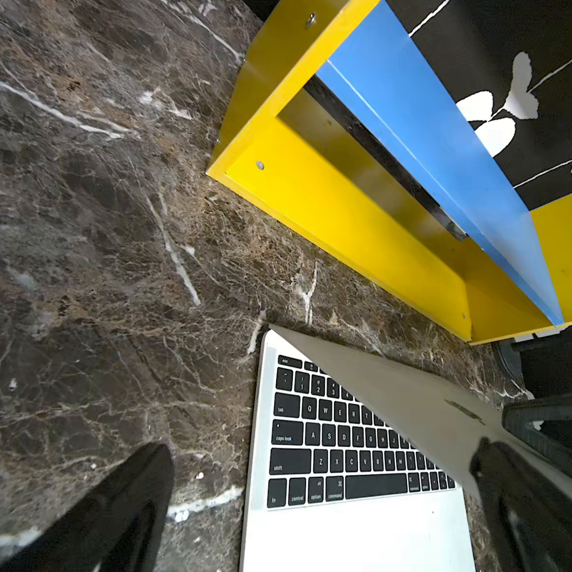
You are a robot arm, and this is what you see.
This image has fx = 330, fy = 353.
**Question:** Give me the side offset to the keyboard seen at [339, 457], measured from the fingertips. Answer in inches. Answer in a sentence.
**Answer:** Measured left/right from the fingertips, the keyboard sits 0.6 inches right.

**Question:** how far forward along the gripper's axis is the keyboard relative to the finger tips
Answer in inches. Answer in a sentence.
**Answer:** The keyboard lies ahead of the gripper tips, along the gripper axis, by 4.9 inches.

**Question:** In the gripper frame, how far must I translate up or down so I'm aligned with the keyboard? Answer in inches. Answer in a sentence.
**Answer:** In the eye-in-hand camera, the up/down gap between the gripper's aim and the keyboard is 6.9 inches down.

